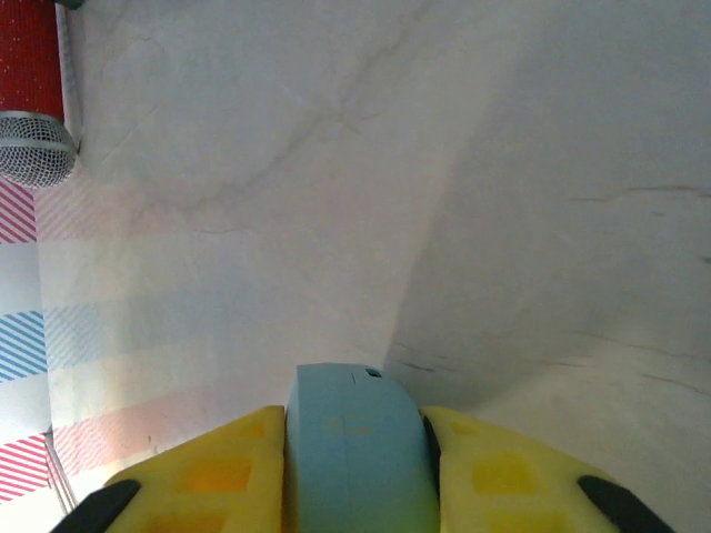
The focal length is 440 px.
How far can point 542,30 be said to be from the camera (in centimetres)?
8.3

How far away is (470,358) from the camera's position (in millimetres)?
102

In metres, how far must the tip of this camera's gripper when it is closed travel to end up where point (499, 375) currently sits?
0.03

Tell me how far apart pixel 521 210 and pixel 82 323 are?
38.4cm

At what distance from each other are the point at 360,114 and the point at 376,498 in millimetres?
93

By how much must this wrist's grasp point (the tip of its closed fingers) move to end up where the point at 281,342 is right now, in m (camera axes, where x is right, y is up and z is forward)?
(-0.026, 0.008, 0.063)

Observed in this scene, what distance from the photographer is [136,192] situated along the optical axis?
0.24m

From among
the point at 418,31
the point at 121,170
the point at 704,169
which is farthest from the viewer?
the point at 121,170

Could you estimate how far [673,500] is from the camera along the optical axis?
0.247 feet

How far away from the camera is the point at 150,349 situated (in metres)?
0.25

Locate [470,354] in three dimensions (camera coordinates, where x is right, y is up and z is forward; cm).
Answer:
(2.8, -2.0, 10.1)

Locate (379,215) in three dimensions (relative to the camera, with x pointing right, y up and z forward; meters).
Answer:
(0.008, 0.014, 0.117)

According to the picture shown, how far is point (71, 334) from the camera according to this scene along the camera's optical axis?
400 millimetres

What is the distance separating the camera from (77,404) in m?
0.41

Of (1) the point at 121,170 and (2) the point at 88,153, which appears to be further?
(2) the point at 88,153

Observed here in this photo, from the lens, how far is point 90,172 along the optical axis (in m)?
0.30

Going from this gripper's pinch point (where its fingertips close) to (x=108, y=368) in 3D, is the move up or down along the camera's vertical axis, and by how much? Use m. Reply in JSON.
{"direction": "down", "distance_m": 0.039}

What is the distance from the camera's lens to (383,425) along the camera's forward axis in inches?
3.03

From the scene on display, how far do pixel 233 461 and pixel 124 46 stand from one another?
9.73 inches

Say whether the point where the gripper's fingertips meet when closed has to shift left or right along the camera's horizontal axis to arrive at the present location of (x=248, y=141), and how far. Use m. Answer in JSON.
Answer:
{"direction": "left", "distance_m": 0.039}

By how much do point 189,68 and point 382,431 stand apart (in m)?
0.17

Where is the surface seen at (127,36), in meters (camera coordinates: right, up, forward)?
(-0.119, 0.124, 0.231)

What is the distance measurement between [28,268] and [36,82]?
321 millimetres

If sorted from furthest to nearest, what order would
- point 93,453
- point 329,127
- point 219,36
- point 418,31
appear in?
point 93,453
point 219,36
point 329,127
point 418,31

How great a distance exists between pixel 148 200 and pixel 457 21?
192 mm

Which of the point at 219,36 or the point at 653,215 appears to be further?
the point at 219,36

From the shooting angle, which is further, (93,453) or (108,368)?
(93,453)
